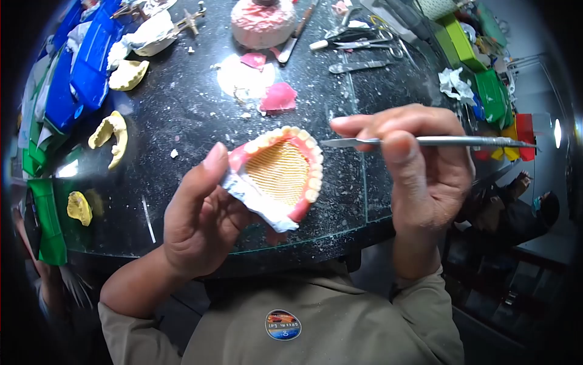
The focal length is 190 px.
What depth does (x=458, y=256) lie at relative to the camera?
119.5cm

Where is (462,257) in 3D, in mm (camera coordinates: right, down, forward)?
(1600, 760, 1133)

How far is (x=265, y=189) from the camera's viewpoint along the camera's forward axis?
0.12 meters

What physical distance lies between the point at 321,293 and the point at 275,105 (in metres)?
0.29

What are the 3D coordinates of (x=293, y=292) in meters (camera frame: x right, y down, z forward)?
(-0.005, 0.181, 0.256)

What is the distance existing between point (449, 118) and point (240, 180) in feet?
0.41

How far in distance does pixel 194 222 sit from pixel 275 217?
0.166 ft

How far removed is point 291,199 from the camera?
0.12m

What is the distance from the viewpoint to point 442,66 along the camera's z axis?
26.0 cm

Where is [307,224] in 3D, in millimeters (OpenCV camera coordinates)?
(12, 53, 210)

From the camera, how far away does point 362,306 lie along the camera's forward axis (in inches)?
8.20

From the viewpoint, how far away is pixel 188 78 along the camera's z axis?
168 mm

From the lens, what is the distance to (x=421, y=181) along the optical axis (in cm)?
8.6

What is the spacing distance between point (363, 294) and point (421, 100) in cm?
34.6

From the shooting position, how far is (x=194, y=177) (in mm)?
90

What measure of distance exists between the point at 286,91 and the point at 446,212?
0.18 m

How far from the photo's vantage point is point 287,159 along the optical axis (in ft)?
0.45
